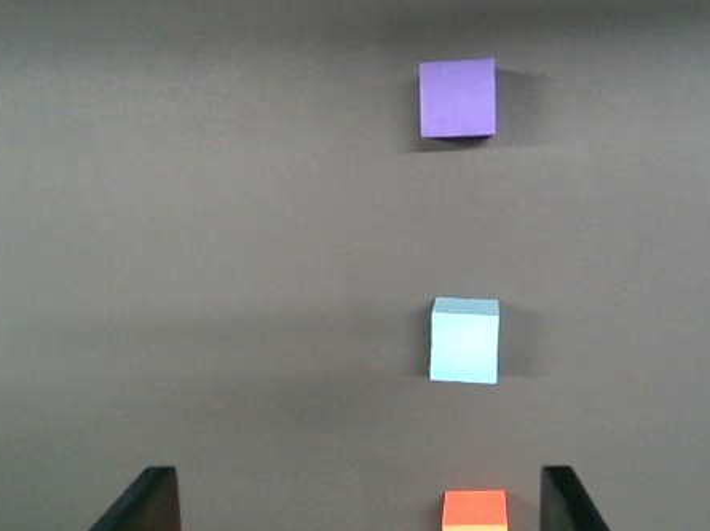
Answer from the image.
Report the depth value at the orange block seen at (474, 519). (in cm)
58.4
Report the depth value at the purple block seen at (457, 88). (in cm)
49.9
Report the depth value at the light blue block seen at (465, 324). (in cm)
53.2
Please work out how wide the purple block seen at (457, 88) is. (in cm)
6.0
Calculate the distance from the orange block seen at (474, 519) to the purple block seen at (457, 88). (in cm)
39.4
